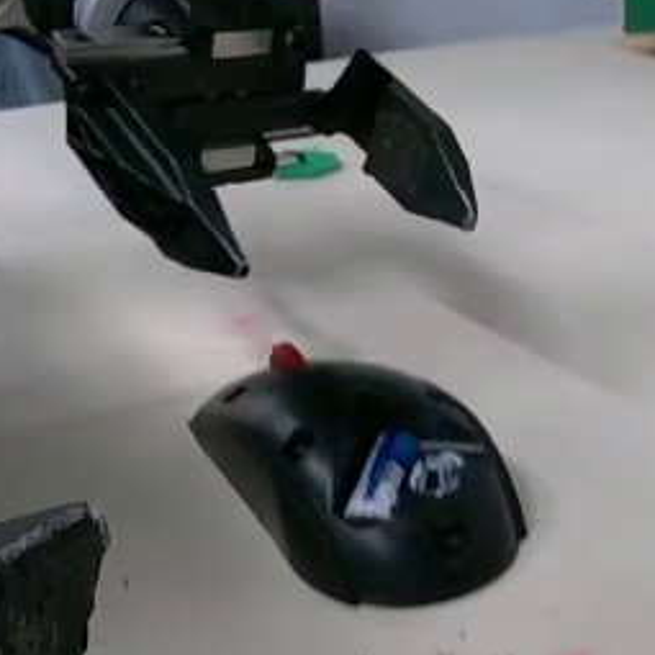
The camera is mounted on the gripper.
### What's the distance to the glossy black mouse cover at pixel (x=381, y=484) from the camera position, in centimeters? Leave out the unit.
23.7

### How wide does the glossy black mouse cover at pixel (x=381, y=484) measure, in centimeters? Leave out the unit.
5.8

